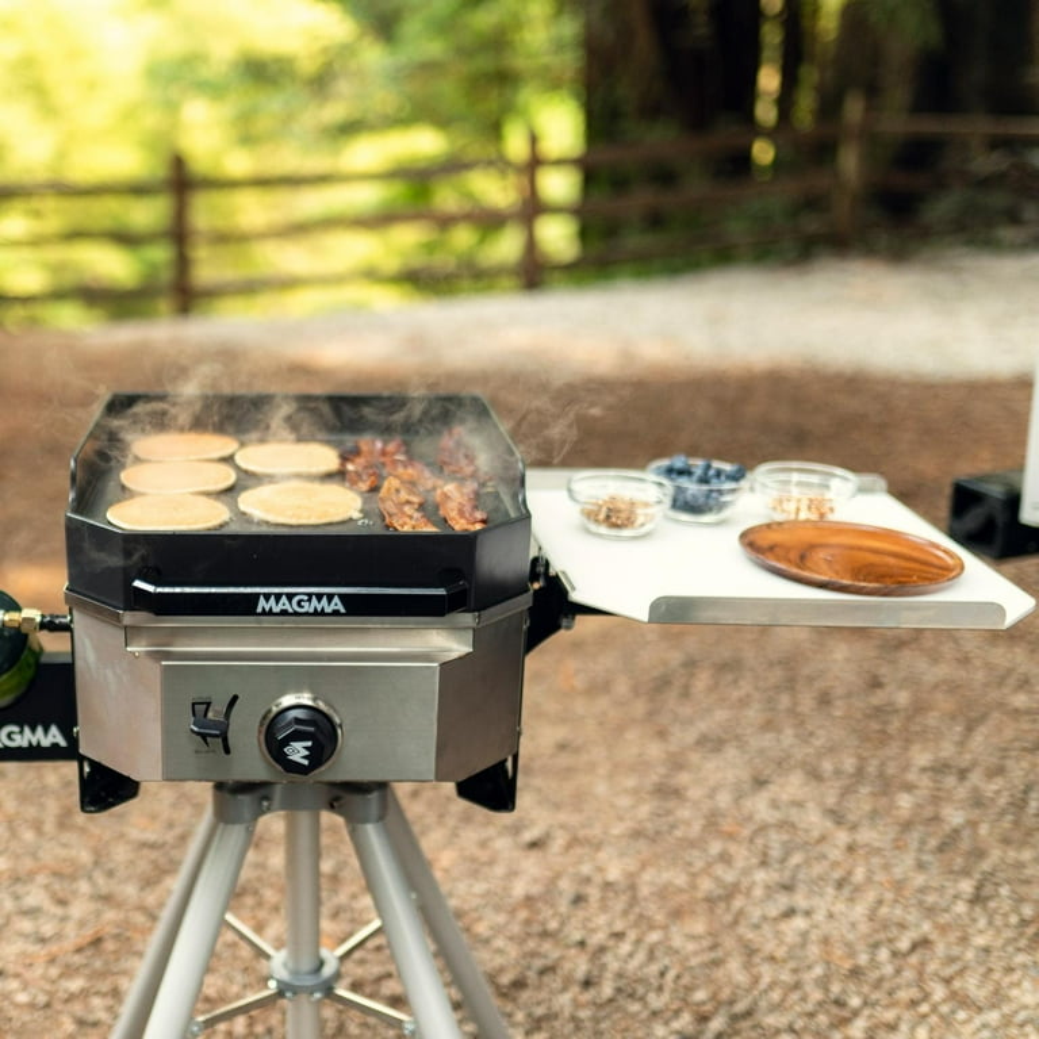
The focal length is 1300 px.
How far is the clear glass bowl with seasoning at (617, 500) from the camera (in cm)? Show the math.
Edge pixels: (568, 495), (667, 495)
Actual span ≈ 15.9 cm
Span in the image = 667 - 568 = 99 px
Distance from the camera = focal length · actual span / span in the image = 1300 · 15.9 / 99 = 208.8 cm
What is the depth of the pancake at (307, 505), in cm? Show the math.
Edge pixels: (237, 502), (362, 502)
Actual span ≈ 18.3 cm
Span in the image = 362 - 237 = 125 px
Distance from the camera = focal length · actual span / span in the image = 1300 · 18.3 / 125 = 190.3 cm
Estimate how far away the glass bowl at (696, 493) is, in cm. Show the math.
Edge pixels: (647, 468), (746, 483)
Actual span ≈ 16.4 cm
Span in the image = √((746 - 647)² + (483 - 468)²) = 100 px
Distance from the camera = focal length · actual span / span in the image = 1300 · 16.4 / 100 = 213.2 cm
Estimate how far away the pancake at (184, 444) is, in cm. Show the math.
Edge pixels: (130, 447), (239, 445)
Actual span ≈ 18.2 cm
Span in the image = √((239 - 130)² + (447 - 445)²) = 109 px
Distance from the camera = focal length · actual span / span in the image = 1300 · 18.2 / 109 = 217.1 cm
